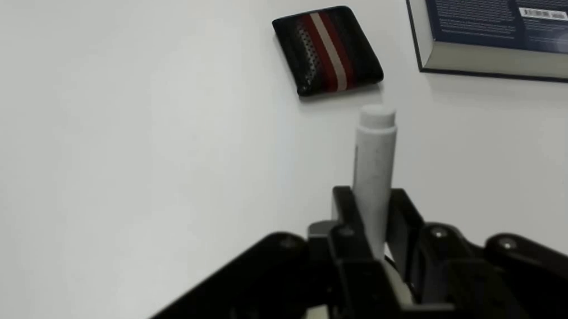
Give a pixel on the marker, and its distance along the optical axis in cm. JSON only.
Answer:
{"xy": [375, 154], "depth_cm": 15.2}

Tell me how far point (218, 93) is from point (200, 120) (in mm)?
36

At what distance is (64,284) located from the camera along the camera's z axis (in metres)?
0.311

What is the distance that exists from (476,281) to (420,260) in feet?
0.094

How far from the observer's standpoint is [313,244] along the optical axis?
12.9cm

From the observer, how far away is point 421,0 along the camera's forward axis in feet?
1.492

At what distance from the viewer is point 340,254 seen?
115mm

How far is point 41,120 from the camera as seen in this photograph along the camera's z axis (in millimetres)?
379

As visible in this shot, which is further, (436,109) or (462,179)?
(436,109)

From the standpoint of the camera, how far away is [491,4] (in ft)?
1.475

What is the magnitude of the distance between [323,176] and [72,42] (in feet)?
0.947

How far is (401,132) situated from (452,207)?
0.289 feet

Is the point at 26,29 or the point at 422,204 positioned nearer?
the point at 422,204

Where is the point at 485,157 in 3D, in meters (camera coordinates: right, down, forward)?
(0.199, -0.002, 0.401)

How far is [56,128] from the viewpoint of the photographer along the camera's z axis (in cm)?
37.6

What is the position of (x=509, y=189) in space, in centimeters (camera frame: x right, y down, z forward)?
(21.5, 2.9, 38.5)

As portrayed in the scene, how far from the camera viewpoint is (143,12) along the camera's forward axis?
45.9 centimetres

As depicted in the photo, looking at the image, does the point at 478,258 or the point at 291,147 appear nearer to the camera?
the point at 478,258
